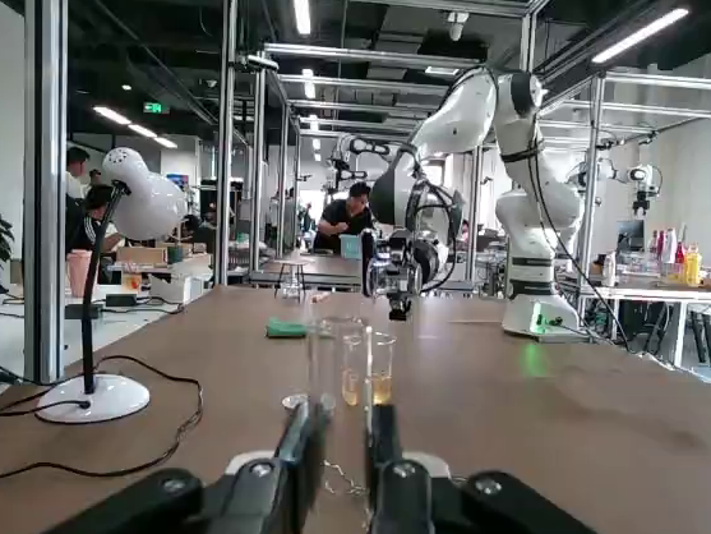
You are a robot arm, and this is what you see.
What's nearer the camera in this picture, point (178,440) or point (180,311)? point (178,440)
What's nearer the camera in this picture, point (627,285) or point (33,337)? point (33,337)
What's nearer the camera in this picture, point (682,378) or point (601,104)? point (682,378)
